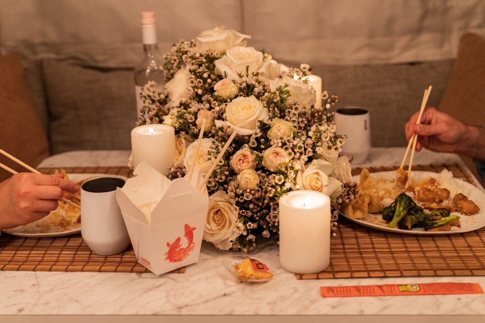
grip width for the chinese takeout box at (164, 218) ... 0.12 m
farther object (the chinese takeout box at (164, 218) | the glass bottle at (148, 59)) ... the glass bottle
longest side of the floral bouquet at (248, 133) ... 0.39 m
the floral bouquet at (248, 133) vs the chopstick pair at (414, 136) farther ... the chopstick pair
